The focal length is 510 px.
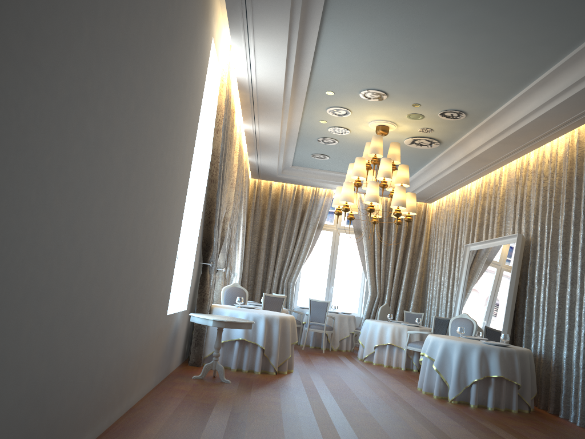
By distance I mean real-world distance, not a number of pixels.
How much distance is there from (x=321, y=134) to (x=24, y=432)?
8257 millimetres

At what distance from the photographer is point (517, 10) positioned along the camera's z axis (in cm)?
517

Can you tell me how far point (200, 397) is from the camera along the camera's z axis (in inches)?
207

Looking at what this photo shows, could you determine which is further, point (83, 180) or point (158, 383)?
point (158, 383)

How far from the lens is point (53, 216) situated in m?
2.41

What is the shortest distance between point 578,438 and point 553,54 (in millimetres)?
4403

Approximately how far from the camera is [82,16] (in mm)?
2427

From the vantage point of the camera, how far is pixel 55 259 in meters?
2.50

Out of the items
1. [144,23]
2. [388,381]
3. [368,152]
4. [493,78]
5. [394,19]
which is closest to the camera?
[144,23]

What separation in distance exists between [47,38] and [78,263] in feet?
4.01

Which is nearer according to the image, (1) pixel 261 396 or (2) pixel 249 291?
(1) pixel 261 396

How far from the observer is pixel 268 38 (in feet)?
19.3

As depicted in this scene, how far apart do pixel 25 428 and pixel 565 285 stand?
7.15m

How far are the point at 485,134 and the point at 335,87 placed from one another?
2809 millimetres

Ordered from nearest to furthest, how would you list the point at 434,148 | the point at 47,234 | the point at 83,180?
1. the point at 47,234
2. the point at 83,180
3. the point at 434,148

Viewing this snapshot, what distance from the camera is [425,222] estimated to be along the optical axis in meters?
13.8

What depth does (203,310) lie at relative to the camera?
730cm

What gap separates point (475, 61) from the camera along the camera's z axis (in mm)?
6319

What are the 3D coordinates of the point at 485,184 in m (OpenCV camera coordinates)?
(4.07, -0.73, 10.68)

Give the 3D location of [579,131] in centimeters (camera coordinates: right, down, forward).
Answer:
(421, -129, 743)

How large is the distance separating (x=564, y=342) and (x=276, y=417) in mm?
4507

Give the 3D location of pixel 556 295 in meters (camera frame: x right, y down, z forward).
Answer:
(3.82, 1.10, 7.34)

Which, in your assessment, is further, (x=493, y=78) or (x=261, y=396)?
(x=493, y=78)
